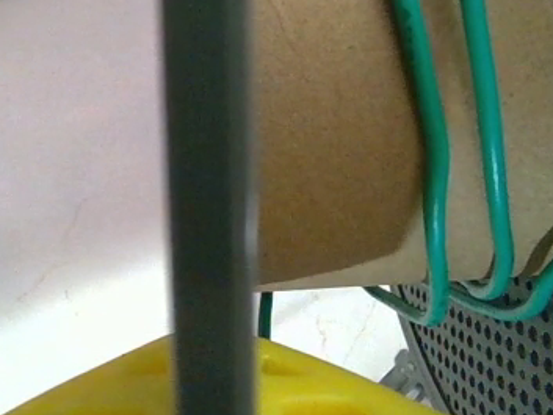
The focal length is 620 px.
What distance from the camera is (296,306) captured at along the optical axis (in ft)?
1.985

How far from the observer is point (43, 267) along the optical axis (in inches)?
16.09

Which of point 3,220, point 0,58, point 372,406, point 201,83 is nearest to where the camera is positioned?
point 201,83

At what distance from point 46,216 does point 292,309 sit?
0.264 meters

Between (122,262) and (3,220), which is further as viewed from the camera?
(122,262)

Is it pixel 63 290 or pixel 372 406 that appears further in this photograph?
pixel 63 290

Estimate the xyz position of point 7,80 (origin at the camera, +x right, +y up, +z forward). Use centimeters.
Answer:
(-19.5, 9.1, 42.1)

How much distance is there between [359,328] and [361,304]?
1.01 inches

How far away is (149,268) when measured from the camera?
47.9cm

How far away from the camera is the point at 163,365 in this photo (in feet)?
0.275

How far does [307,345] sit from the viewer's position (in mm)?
602

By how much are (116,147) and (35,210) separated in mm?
94

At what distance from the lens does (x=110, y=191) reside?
18.45 inches

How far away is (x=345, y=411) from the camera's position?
7.5 centimetres

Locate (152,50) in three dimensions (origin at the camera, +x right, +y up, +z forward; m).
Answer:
(-0.113, 0.143, 0.544)

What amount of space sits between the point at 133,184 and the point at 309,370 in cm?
42.5

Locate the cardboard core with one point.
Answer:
(317,0)

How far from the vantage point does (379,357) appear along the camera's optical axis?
68.7 cm
